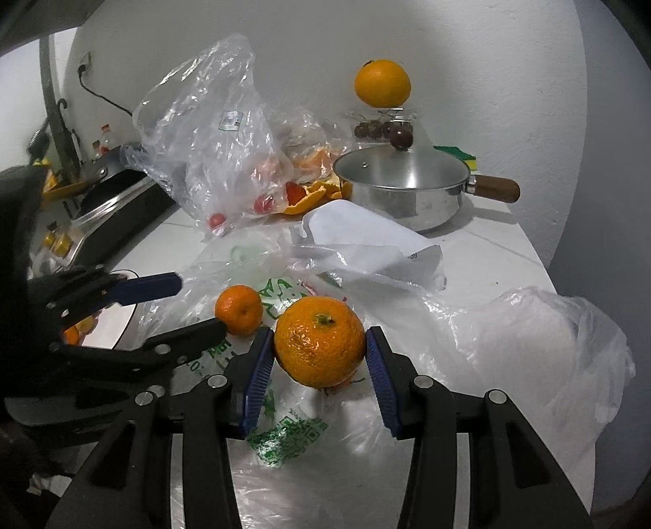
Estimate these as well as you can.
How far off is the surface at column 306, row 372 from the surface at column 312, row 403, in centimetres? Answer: 6.5
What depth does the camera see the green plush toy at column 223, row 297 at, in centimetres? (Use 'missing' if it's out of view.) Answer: missing
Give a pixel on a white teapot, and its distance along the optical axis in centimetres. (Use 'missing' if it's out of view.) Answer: missing
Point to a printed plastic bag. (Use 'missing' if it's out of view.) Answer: column 290, row 439
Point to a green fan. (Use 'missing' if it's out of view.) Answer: missing
